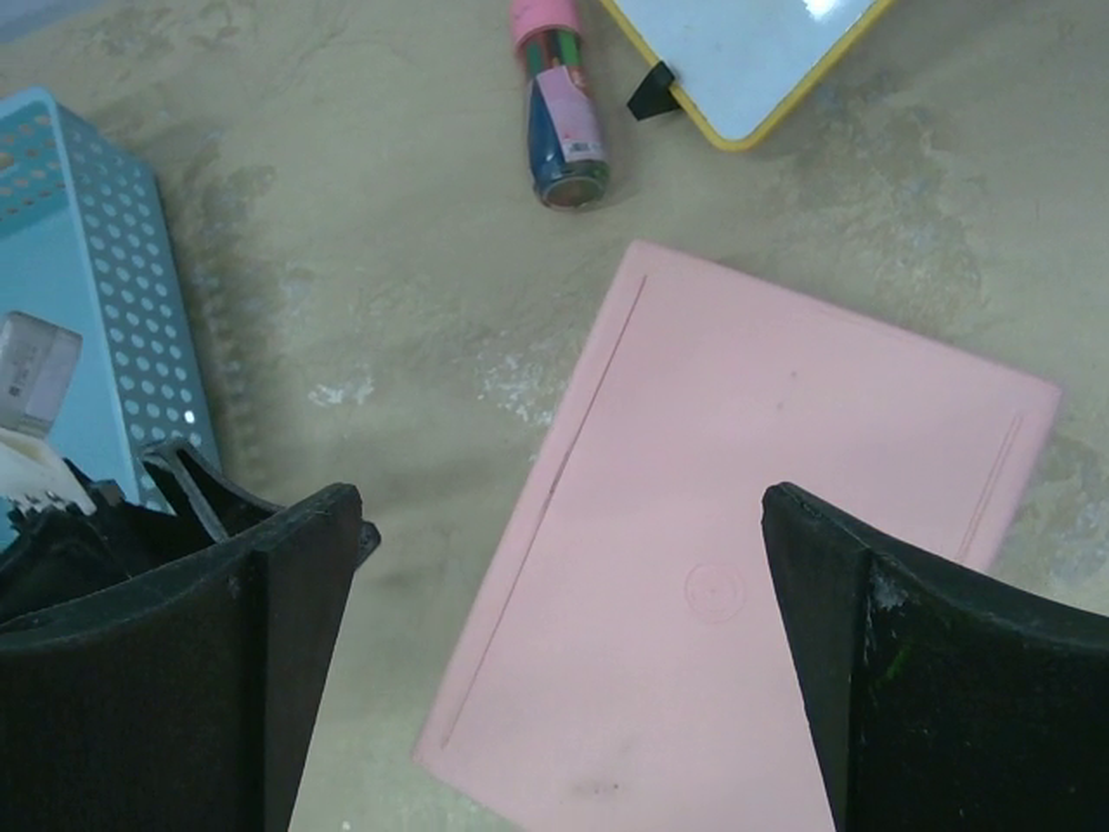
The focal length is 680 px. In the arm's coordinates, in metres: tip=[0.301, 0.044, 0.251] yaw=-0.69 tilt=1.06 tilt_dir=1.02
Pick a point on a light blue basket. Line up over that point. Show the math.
Light blue basket: at (87, 259)
Spot straight below the gripper: (648, 511)
Gap right in the picture ≈ -0.312 m
Gap up in the picture ≈ 0.143 m
Picture right, in the arm's axes = (cos(yaw), sin(yaw)) = (cos(-0.69), sin(-0.69)) = (0.771, -0.637)
Picture up, in the arm's axes = (-sin(yaw), cos(yaw)) = (0.637, 0.771)
Move = gap right * picture right + gap up * picture up = -0.312 * (0.771, -0.637) + 0.143 * (0.637, 0.771) = (-0.149, 0.309) m
Goal = tip + move = (0.301, 0.044) + (-0.149, 0.309) = (0.152, 0.353) m
Length of the move = sqrt((-0.149)^2 + 0.309^2) = 0.343 m
Lined up before moving (within 0.02 m)? 0.343 >= 0.02, so no
